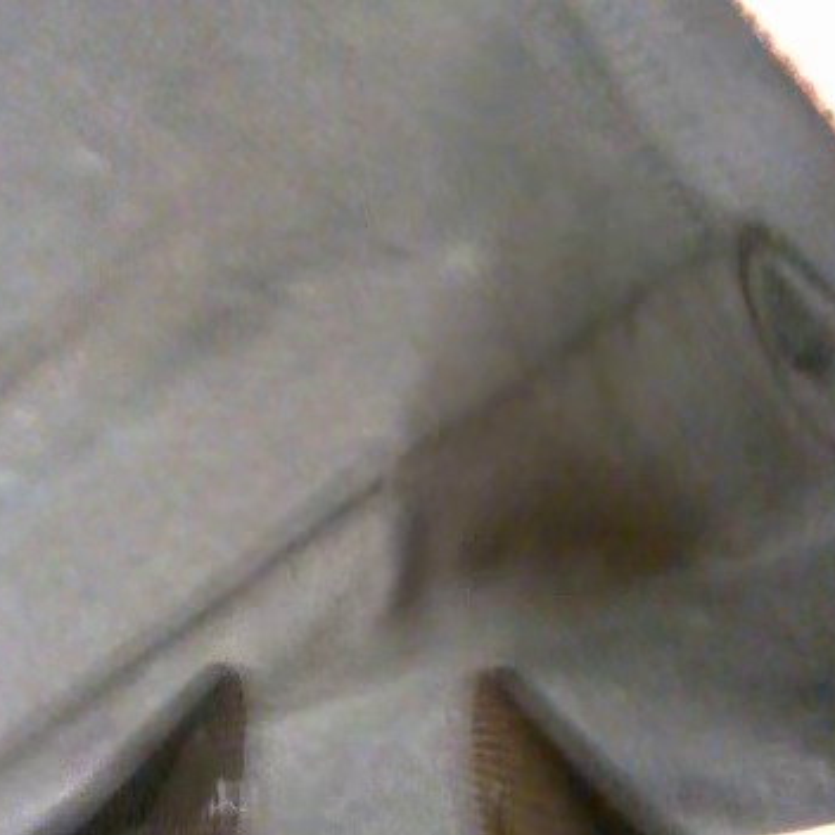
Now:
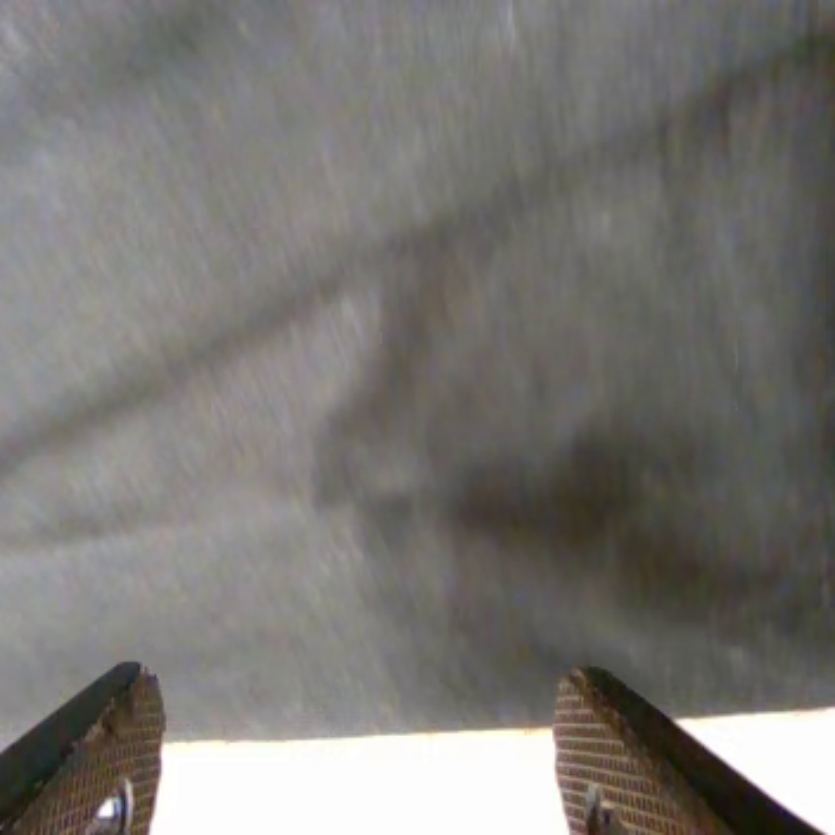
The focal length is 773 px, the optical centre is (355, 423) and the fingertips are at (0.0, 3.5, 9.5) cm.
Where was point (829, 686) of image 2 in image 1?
out of view
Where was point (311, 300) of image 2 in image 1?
[361, 500]
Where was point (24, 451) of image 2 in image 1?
[149, 658]
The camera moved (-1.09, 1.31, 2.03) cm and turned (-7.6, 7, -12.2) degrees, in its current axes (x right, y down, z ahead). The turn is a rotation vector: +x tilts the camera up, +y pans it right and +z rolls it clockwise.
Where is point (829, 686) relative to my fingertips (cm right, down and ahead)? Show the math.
In image 1: out of view, so can't triangulate
Depth ≈ 12.1 cm
Right of the camera = (x - centre x) × depth / focal length = (829 - 355) × 12.1 / 773 = 7.4 cm
Down from the camera = (y - centre y) × depth / focal length = (686 - 423) × 12.1 / 773 = 4.1 cm
Offset = (right, down, depth) - fingertips = (7.4, 4.1, 12.1) - (0.0, 3.5, 9.5) = (7.4, 0.6, 2.6) cm
Between the fingers? no
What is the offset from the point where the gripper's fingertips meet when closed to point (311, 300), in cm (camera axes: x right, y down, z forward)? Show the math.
In image 1: (361, 500)
Lens distortion: small
With the camera's turn undone = (361, 500) rotated by (7.6, -7, 12.2) degrees = (261, 387)
Parallax in y = 387 - 300 = 87 px
Pixels from centre = 387 - 423 = -36 px
Depth = (focal length × move down - pixels from centre × move ahead) / parallax = (773 × 1.31 - (-36) × 2.03) / 87 = (1012.63 - (-73.08)) / 87 = 1085.71 / 87 = 12.5 cm
Right of the camera = (x - centre x) × depth / focal length = (311 - 355) × 12.5 / 773 = -0.7 cm
Down from the camera = (y - centre y) × depth / focal length = (300 - 423) × 12.5 / 773 = -2.0 cm
Offset = (right, down, depth) - fingertips = (-0.7, -2.0, 12.5) - (0.0, 3.5, 9.5) = (-0.7, -5.5, 3.0) cm
Between the fingers? no
